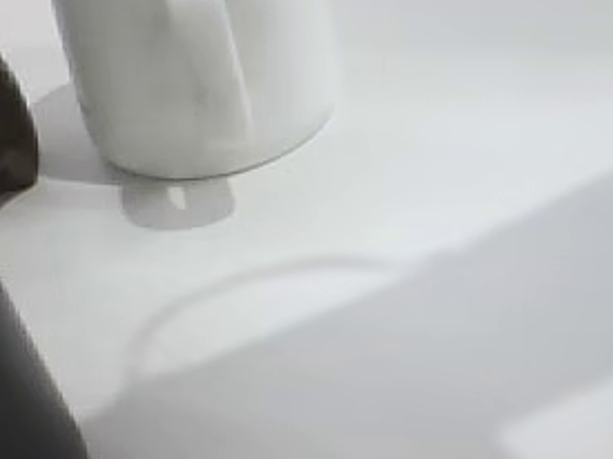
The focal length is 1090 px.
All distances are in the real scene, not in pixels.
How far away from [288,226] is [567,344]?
0.10m

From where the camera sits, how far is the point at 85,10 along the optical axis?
1.093 feet

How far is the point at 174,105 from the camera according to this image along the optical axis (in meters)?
0.34

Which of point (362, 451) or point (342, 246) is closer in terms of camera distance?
point (362, 451)

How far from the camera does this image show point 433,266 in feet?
0.97

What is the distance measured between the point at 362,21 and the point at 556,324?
0.20 meters

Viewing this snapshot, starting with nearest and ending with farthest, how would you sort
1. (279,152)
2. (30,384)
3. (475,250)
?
1. (30,384)
2. (475,250)
3. (279,152)

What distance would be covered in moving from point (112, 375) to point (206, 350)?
2.5 centimetres

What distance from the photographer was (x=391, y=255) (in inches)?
11.98

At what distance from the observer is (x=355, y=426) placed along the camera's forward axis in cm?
25.2

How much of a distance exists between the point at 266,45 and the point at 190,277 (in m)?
0.08

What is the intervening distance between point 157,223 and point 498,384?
0.13 metres

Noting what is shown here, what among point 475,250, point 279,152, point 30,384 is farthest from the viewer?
point 279,152

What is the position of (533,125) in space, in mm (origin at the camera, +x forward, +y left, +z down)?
(346, -70, -32)

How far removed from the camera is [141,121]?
347 millimetres

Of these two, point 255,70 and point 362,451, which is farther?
point 255,70

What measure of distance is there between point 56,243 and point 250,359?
93mm

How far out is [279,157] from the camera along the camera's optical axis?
0.36 meters

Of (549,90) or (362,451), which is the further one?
(549,90)

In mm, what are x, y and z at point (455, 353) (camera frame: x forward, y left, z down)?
(267, -36, 30)

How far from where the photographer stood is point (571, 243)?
0.29 m

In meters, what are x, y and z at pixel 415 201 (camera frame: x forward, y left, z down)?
(0.323, -0.032, -0.008)

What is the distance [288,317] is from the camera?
0.949 feet
